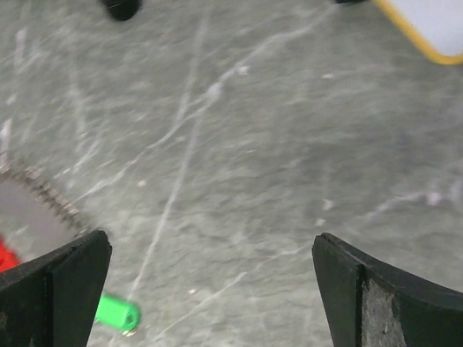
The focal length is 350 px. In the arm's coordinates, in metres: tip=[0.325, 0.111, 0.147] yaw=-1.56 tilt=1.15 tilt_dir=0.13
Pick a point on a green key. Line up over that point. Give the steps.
Green key: at (118, 313)
Where the gripper would land: (262, 259)
Error right in the image ≈ -0.122 m
Error up in the image ≈ -0.045 m
Image right, in the arm's axes = (cos(yaw), sin(yaw)) = (cos(-1.56), sin(-1.56)) = (0.011, -1.000)
Image up, in the arm's axes = (-sin(yaw), cos(yaw)) = (1.000, 0.011)
Move = error right · image right + error up · image up = -0.122 · (0.011, -1.000) + (-0.045) · (1.000, 0.011) = (-0.046, 0.122) m
Target = tip + move = (0.325, 0.111) + (-0.046, 0.122) = (0.279, 0.233) m
Distance to move = √((-0.046)² + 0.122²) = 0.130 m
Lined up to begin with (within 0.02 m)? 0.130 ≥ 0.02, so no
